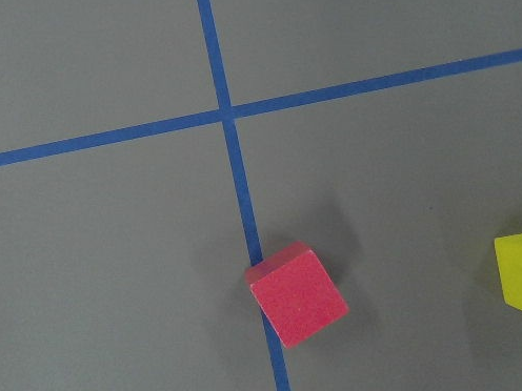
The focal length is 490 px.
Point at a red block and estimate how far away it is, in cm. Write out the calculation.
Pixel: (296, 293)
Opposite edges: (273, 255), (318, 330)
Span in the image = √((318 - 273)² + (330 - 255)²) = 87 px
Actual span ≈ 6.0 cm
Distance from the camera = focal length × actual span / span in the image = 490 × 6.0 / 87 = 33.8 cm
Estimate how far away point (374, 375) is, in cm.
38.0
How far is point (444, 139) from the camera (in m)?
0.39
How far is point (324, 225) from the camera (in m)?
0.39
